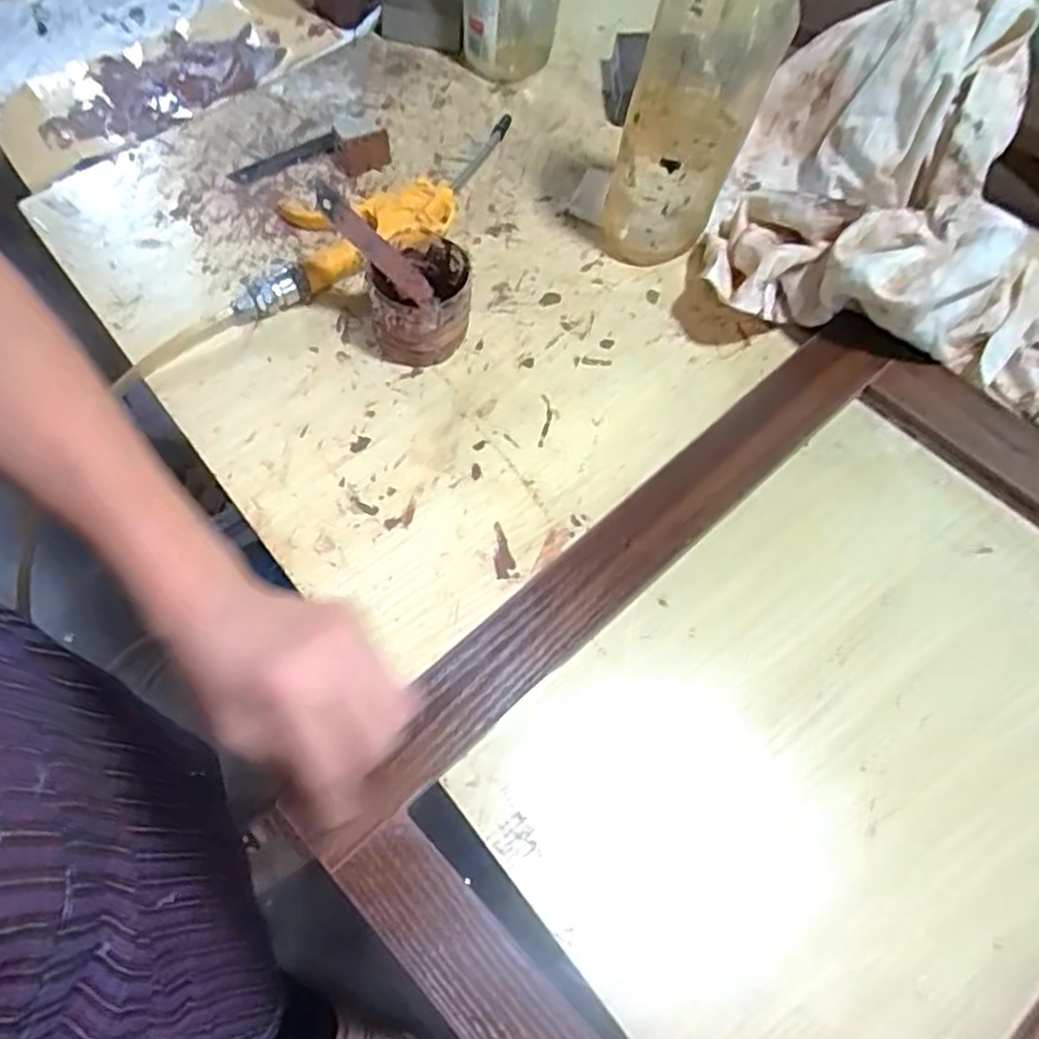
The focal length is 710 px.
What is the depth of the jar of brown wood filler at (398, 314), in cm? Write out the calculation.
Endpoints: (432, 240), (431, 366)
Real size ≈ 8.0 cm
Size in pixels = sqrt((432 - 431)^2 + (366 - 240)^2) = 126 px
Depth = focal length * real size / size in pixels = 710 * 8.0 / 126 = 45.1 cm
